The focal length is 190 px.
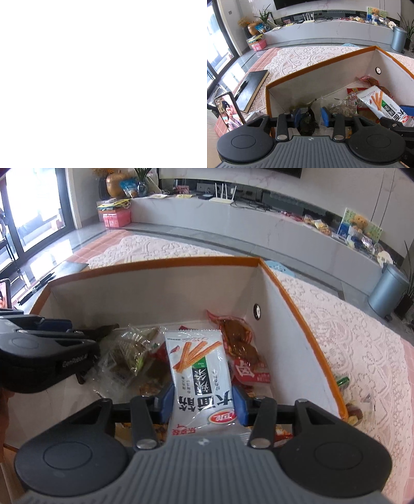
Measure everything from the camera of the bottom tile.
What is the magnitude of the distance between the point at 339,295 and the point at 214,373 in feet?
4.54

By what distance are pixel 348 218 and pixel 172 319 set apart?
1.70 meters

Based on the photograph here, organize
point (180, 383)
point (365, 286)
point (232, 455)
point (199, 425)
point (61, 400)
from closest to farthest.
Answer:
point (232, 455)
point (199, 425)
point (180, 383)
point (61, 400)
point (365, 286)

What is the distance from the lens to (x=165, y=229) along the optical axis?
1558 millimetres

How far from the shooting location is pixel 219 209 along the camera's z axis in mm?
1305

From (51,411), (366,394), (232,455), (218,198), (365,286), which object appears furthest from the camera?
(218,198)

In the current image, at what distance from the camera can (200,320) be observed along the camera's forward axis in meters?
0.30

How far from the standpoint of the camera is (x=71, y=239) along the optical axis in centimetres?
162.2

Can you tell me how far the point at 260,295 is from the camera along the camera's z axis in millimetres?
239

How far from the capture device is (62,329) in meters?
0.16

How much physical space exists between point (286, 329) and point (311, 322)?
177 mm

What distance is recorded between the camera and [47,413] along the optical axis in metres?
0.16

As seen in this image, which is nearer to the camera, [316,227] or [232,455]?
[232,455]

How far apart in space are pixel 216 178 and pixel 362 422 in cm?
191.8

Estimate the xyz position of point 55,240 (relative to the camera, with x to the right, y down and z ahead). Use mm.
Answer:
(-1930, -1314, 1690)

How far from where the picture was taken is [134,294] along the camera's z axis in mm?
237

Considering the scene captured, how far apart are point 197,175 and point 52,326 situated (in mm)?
1934

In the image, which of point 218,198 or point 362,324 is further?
point 218,198

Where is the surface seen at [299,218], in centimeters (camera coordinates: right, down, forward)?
(79.1, -102.1, 122.7)

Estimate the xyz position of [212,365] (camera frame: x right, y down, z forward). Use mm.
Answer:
(6, 18, 147)

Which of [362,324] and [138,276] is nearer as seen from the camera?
[138,276]

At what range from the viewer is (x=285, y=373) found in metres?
0.20

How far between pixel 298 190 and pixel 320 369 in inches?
66.63
